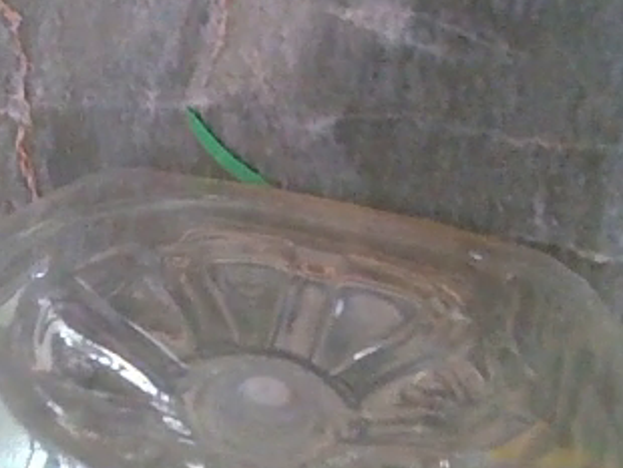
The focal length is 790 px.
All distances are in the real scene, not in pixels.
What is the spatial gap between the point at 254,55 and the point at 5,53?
0.102ft

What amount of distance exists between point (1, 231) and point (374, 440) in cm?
5.2

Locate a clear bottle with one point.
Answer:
(258,444)

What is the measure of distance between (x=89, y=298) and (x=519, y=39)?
55 mm

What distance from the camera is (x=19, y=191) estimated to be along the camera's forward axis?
0.314 feet

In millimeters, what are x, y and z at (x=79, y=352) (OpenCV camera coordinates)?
(-27, 14, 90)

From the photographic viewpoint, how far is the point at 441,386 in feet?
0.29

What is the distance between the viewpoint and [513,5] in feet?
0.25

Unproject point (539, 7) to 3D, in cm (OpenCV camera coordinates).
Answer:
(2.2, -2.2, 7.7)

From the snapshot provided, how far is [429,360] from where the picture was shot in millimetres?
87

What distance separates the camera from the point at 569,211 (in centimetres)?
8.3

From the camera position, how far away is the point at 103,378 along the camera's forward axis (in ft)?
0.29

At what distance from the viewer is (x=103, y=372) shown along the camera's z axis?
8.9cm

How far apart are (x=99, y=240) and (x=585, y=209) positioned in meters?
0.05

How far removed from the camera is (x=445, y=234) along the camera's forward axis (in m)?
0.09
